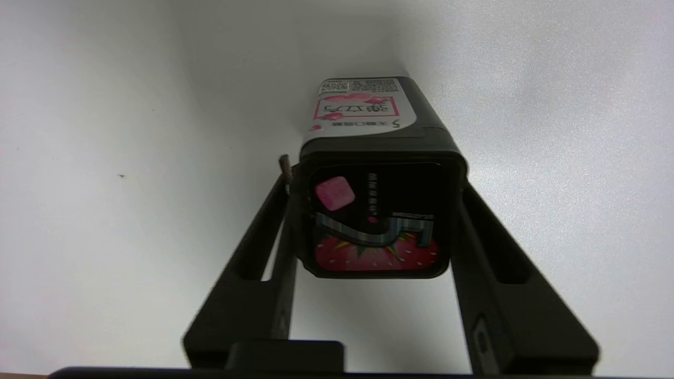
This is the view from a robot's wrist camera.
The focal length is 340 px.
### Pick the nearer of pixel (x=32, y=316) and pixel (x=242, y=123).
Pixel (x=242, y=123).

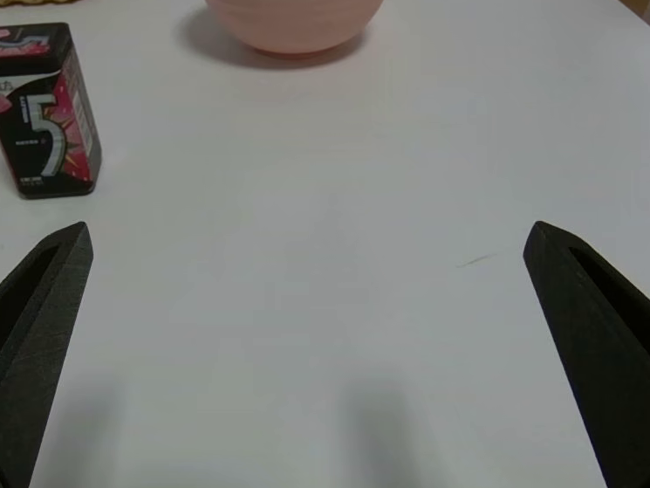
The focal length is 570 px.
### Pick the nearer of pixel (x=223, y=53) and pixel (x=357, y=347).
Pixel (x=357, y=347).

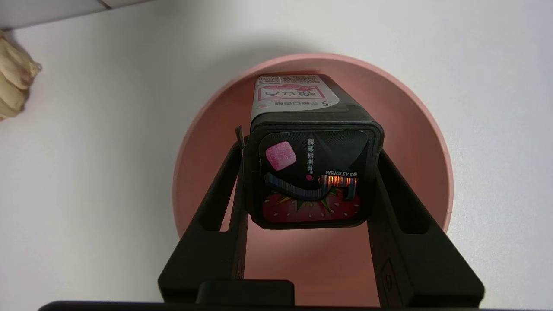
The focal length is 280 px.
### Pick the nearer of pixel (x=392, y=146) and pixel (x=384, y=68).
Pixel (x=392, y=146).

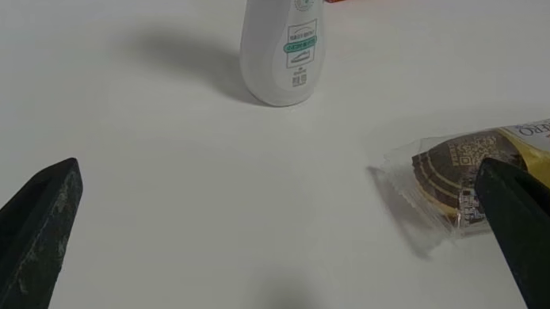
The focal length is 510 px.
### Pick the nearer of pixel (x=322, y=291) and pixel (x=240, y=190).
Pixel (x=322, y=291).

